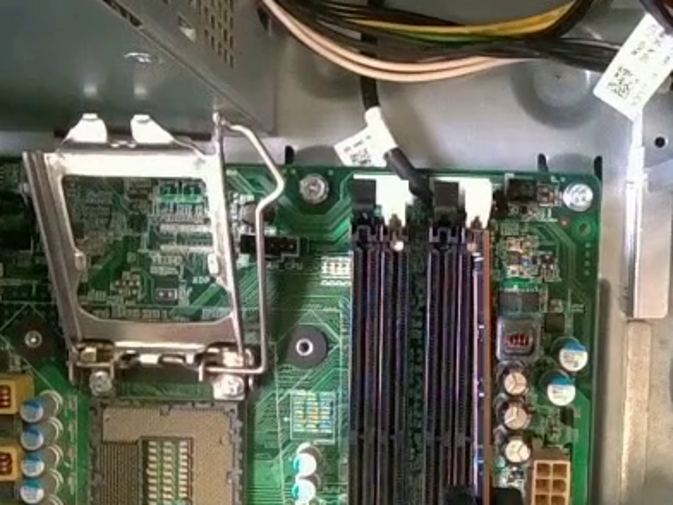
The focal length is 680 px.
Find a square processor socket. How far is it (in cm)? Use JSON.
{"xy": [167, 461], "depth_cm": 18.8}
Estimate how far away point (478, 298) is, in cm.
17.9
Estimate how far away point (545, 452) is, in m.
0.183
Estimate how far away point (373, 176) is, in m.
0.185
